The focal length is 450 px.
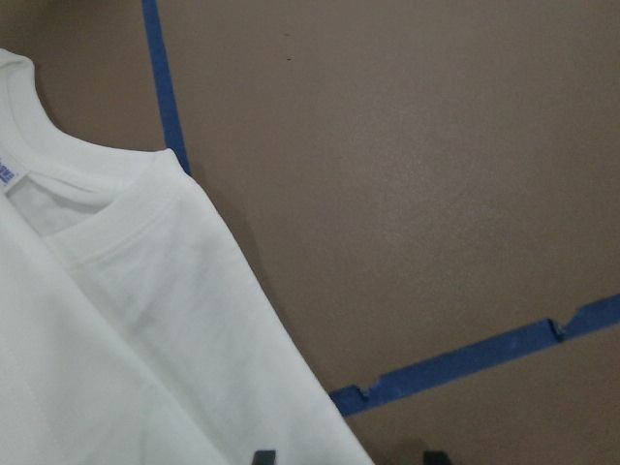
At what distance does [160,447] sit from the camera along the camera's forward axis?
16.2cm

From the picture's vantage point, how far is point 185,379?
175mm

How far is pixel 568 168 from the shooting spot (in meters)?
0.201

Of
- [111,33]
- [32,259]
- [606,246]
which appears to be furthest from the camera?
[111,33]

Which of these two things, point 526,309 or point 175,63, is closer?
point 526,309

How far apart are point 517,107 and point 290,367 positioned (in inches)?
6.54

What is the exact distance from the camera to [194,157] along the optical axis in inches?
9.27

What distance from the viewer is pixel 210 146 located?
237mm

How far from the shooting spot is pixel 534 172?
0.664 ft

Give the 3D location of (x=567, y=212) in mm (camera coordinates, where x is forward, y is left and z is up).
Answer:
(191, -109, 8)

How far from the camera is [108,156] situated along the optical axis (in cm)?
24.2

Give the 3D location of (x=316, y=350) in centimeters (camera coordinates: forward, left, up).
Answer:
(17.5, -0.2, -4.6)

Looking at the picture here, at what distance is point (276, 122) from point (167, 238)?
0.276 feet

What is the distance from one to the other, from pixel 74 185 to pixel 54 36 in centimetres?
13.6

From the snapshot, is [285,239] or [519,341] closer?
[519,341]

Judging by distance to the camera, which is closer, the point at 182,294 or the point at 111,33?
the point at 182,294

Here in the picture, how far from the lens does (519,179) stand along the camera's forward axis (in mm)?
202

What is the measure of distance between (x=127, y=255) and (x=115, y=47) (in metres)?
0.158

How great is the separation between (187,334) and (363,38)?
19.0 cm

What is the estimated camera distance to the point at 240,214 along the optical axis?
0.214 metres

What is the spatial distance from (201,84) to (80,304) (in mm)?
139

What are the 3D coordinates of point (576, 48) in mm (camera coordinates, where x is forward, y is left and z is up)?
(234, -139, 96)

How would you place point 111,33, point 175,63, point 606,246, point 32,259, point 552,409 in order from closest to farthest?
point 552,409, point 606,246, point 32,259, point 175,63, point 111,33
